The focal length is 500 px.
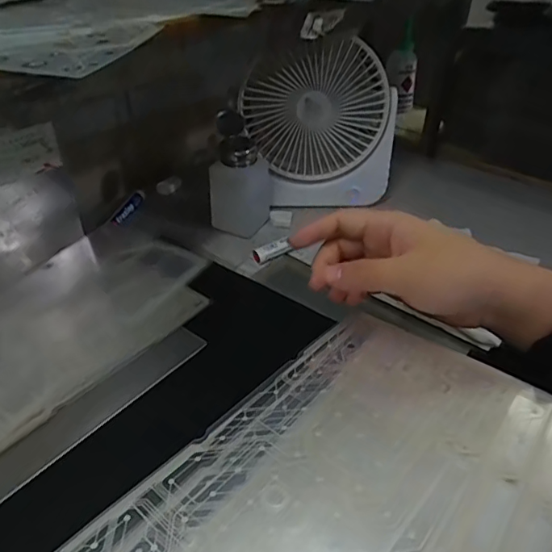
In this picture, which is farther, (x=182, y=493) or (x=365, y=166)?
(x=365, y=166)

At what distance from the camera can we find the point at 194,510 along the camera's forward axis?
10.27 inches

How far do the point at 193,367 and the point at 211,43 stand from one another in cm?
36.3

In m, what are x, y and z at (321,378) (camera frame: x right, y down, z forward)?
(0.030, 0.069, 0.336)

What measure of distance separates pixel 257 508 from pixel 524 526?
0.442ft

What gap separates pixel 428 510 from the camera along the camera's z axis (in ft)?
0.84

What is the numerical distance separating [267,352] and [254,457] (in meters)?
0.28

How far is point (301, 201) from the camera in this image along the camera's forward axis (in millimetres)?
634

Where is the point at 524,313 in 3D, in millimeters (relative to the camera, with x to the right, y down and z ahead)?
(165, 25, 335)

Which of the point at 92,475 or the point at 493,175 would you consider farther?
the point at 493,175

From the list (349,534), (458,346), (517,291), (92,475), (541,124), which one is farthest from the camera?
(541,124)

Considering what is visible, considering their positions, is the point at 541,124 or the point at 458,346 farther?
the point at 541,124

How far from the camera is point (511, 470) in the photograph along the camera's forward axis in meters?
0.28

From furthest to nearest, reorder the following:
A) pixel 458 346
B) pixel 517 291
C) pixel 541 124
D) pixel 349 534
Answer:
pixel 541 124, pixel 458 346, pixel 517 291, pixel 349 534

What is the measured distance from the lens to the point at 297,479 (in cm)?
27.2

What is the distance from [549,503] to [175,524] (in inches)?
7.61

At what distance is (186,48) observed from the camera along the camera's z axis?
33.1 cm

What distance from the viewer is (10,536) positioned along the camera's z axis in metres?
0.52

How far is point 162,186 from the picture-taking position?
65.7 cm

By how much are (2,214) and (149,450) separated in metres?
0.32

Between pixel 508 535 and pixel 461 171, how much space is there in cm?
61.4

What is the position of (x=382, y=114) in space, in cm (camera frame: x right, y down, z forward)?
(12.0, -18.3, 57.0)

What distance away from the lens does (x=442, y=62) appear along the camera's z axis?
28.45 inches
